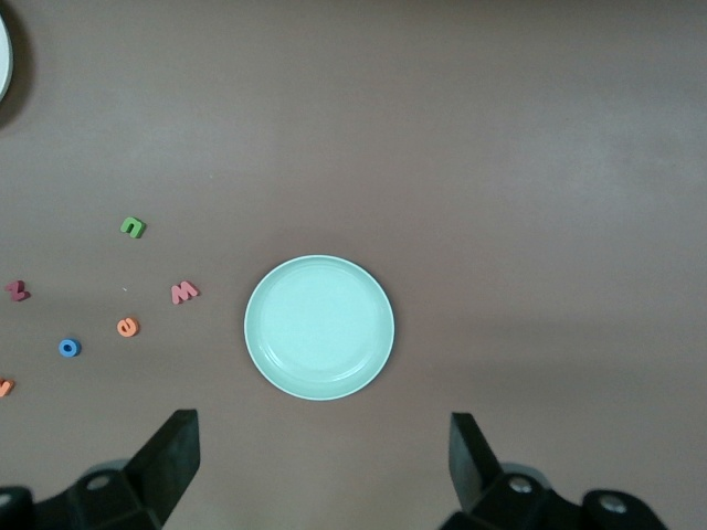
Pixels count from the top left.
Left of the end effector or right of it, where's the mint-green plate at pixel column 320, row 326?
left
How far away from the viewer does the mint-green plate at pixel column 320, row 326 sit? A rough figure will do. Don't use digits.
fifty-eight centimetres
